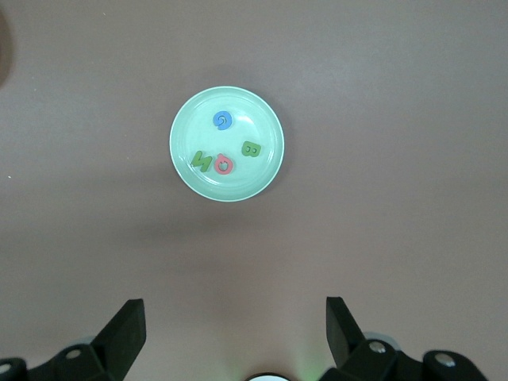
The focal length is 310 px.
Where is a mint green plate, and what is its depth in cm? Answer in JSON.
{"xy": [226, 138], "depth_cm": 54.7}
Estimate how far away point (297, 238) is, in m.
0.59
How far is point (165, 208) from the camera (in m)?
0.58
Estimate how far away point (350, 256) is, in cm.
59.4
